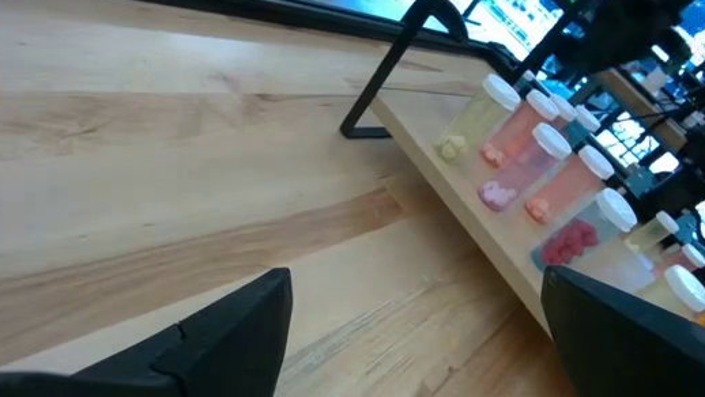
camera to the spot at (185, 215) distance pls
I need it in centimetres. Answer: 22.1 centimetres
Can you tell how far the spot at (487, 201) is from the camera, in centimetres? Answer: 29.4 centimetres
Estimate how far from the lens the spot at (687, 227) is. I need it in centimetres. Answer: 60.2 centimetres
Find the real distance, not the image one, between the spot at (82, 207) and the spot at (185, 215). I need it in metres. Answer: 0.043 metres
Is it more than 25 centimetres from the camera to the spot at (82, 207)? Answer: no
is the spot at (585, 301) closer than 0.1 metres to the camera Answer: yes
